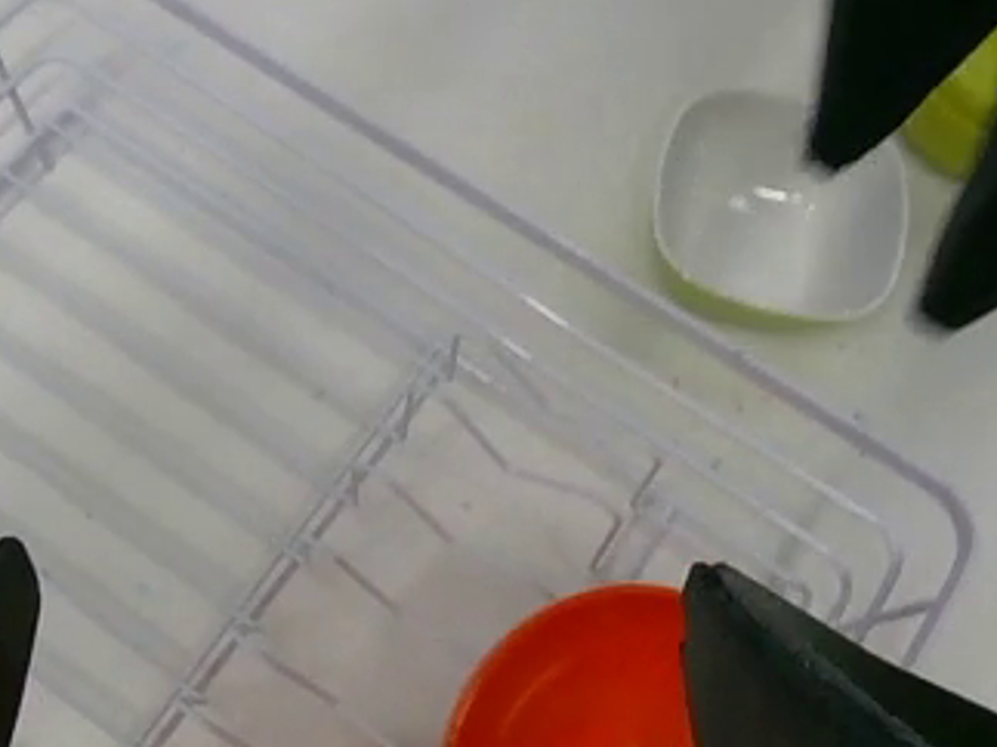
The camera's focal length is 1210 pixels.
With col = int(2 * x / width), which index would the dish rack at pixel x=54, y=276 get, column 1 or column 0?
Column 0
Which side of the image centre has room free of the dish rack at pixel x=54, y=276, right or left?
Right
